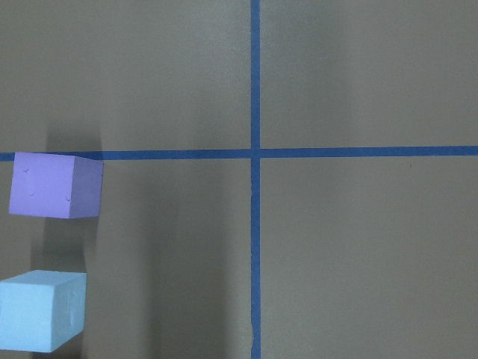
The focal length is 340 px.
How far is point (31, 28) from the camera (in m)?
0.408
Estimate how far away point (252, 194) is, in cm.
37.8
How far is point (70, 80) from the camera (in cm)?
40.0
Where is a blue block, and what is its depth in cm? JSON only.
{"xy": [42, 302], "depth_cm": 32.4}
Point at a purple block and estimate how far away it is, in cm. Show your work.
Location: (57, 186)
Opposite edges: (53, 216), (58, 155)
Size in the image = √((58 - 53)² + (216 - 155)²) = 61 px
Physical size ≈ 5.9 cm
Depth = focal length · physical size / size in the image = 340 · 5.9 / 61 = 32.9 cm
